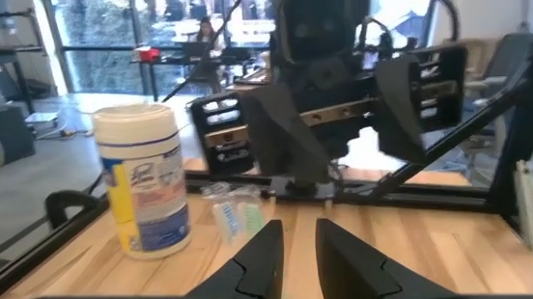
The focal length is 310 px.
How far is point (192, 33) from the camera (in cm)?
444.8
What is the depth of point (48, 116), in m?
3.906
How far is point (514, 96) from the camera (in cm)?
49.2
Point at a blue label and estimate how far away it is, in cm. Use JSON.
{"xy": [144, 183], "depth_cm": 41.3}
